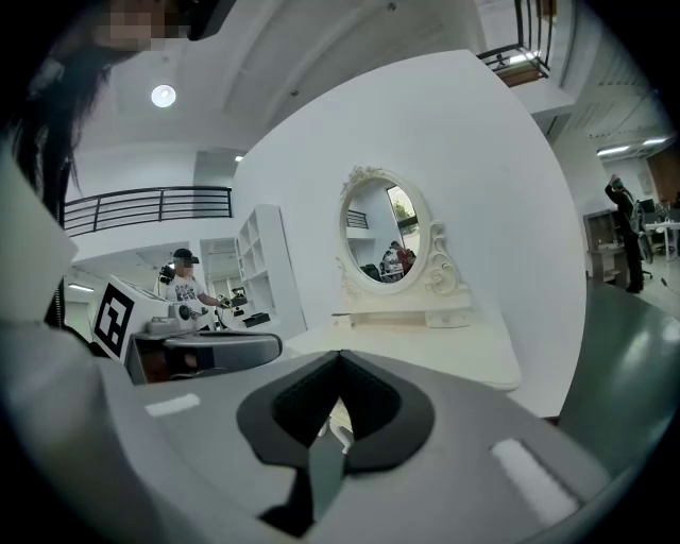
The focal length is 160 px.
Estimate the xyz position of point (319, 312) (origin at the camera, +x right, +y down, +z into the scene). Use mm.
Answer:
(-173, 355, 1301)

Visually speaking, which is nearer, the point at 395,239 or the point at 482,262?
the point at 482,262

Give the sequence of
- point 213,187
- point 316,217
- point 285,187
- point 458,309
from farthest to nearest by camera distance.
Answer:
point 213,187
point 285,187
point 316,217
point 458,309

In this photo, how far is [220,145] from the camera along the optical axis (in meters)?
2.808

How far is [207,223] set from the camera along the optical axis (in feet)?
8.920

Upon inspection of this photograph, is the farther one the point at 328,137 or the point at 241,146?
the point at 241,146

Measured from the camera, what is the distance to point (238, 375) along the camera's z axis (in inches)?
2.41

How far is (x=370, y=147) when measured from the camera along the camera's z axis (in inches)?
29.46

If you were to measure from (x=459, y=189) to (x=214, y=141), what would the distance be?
16.743ft

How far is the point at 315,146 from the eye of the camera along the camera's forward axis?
103.8 centimetres

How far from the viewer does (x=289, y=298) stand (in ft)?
4.698

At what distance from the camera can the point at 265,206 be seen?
4.692 feet

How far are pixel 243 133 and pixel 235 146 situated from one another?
0.519 metres

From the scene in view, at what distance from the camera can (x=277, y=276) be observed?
1.391 meters

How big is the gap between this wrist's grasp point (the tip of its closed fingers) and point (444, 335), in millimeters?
580

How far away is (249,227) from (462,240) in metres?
1.776

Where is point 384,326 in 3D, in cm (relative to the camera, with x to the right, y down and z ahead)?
(21.2, 27.2, 73.3)

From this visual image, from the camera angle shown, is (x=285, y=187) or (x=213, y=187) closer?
(x=285, y=187)

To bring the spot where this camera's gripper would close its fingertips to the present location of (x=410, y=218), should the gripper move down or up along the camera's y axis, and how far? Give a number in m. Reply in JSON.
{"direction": "up", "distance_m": 0.297}

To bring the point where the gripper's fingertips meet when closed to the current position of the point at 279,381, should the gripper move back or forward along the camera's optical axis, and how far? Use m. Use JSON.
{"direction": "back", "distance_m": 0.043}

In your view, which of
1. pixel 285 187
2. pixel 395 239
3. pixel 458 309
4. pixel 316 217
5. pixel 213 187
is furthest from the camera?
pixel 213 187

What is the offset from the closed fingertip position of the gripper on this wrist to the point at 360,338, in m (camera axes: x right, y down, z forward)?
(0.100, 0.254, 0.580)

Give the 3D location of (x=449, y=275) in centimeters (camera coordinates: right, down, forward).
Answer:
(45.9, 2.2, 59.2)

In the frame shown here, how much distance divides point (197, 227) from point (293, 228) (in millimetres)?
2795

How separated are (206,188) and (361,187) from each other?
13.523ft

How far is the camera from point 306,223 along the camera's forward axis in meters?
1.234

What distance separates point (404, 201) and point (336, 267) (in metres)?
0.587
